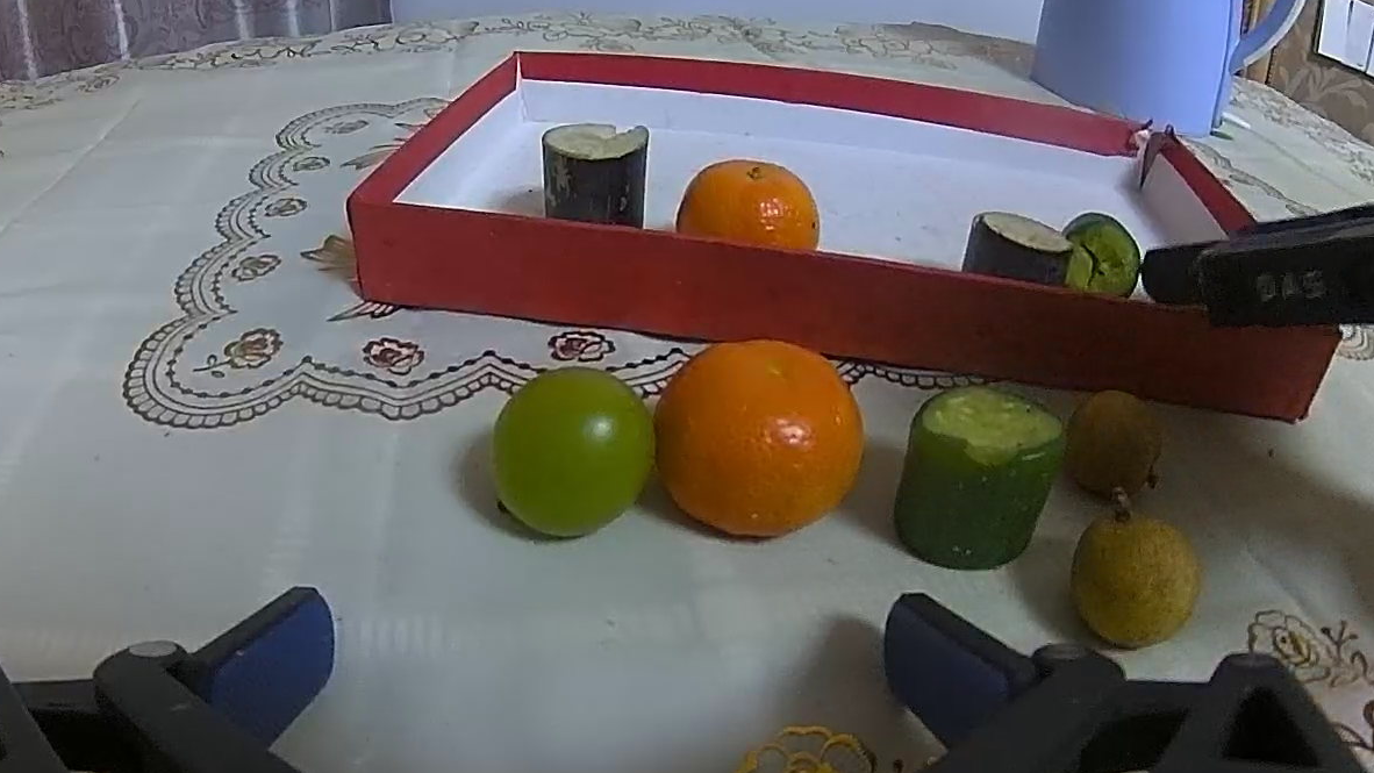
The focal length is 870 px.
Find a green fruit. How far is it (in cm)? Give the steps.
Location: (573, 443)
Opposite edges: (573, 367), (573, 536)
Span in pixels = 536 - 367 = 169 px
True span ≈ 3.3 cm
Distance from the camera = focal length * true span / span in pixels = 870 * 3.3 / 169 = 17.0 cm
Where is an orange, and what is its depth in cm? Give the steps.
Location: (753, 427)
Opposite edges: (656, 438), (861, 438)
Span in pixels = 861 - 656 = 205 px
True span ≈ 4.2 cm
Distance from the camera = focal length * true span / span in pixels = 870 * 4.2 / 205 = 17.8 cm
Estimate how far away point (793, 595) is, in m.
0.168
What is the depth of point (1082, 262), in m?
0.265
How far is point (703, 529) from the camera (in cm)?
18.3
